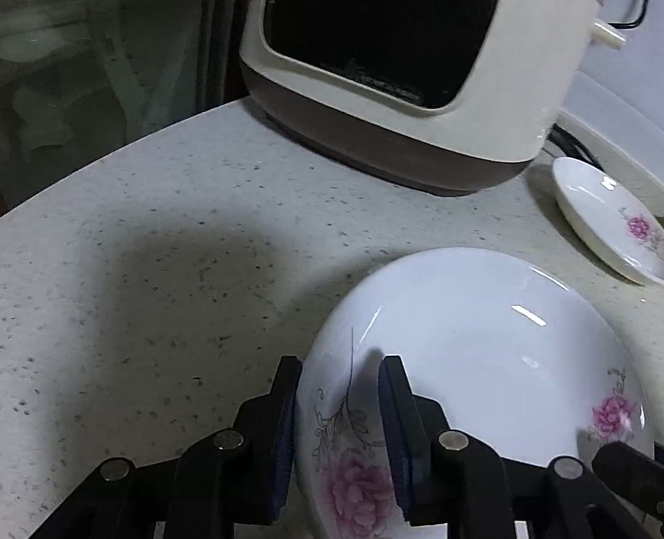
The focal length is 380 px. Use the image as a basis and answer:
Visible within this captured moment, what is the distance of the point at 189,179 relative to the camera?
18.8 centimetres

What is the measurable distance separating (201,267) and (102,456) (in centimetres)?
8.6

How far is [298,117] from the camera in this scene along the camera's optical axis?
208 millimetres

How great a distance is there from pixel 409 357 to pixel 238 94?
1.250 ft

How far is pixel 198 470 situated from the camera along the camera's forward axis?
0.217 ft

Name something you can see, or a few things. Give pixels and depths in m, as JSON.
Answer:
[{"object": "speckled countertop", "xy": [110, 287], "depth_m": 0.137}, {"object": "cream rice cooker", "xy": [428, 13], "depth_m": 0.136}, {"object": "large white plate", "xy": [484, 355], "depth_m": 0.149}]

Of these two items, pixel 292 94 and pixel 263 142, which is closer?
pixel 292 94

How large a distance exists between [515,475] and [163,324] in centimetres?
12.4

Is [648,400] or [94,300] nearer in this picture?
[94,300]

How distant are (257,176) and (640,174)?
428mm

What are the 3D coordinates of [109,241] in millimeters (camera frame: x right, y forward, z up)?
(-100, 151, 12)

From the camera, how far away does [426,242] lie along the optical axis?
199 millimetres

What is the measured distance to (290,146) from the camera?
0.754ft

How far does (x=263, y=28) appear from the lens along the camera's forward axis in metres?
0.17

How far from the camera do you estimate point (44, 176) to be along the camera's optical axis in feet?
1.37

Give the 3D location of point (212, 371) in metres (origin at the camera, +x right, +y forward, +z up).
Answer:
(-0.042, 0.127, -0.036)

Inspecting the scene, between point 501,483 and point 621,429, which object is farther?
point 621,429

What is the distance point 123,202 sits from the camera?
0.550ft
